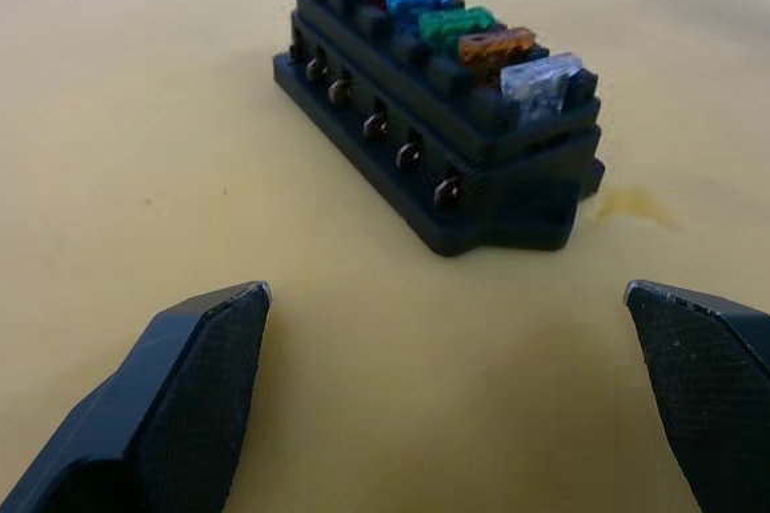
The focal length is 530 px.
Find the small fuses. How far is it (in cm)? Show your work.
Pixel: (444, 27)
Edges: (421, 35), (496, 27)
Size in the image = √((496 − 421)² + (35 − 27)²) = 75 px
Physical size ≈ 1.9 cm
Distance = focal length × physical size ÷ size in the image = 530 × 1.9 ÷ 75 = 13.4 cm
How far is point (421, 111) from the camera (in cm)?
12.3
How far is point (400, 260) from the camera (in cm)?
12.1
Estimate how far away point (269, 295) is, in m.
0.108
